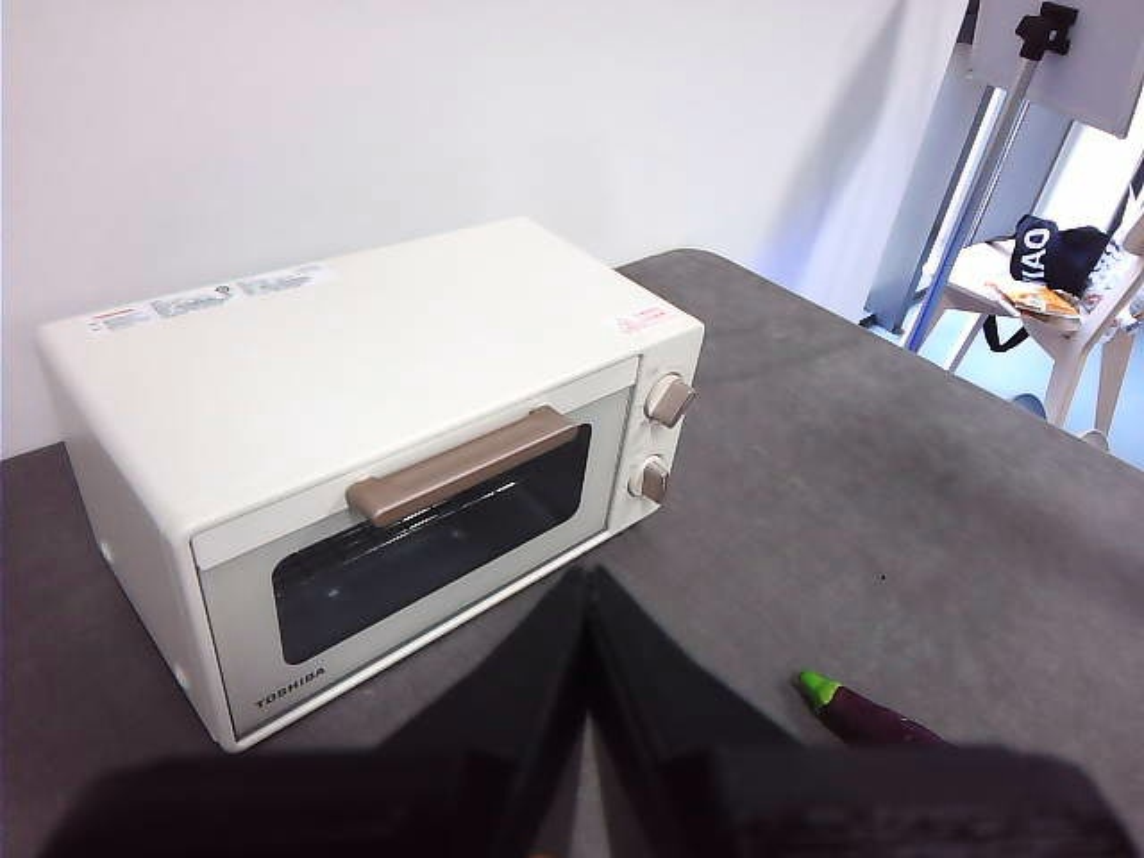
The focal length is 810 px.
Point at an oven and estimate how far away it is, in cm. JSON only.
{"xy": [378, 449], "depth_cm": 41.4}
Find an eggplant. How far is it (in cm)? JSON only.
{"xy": [862, 714], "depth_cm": 53.3}
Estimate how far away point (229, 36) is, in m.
0.627
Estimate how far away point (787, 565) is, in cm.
67.6
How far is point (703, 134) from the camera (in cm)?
109.2
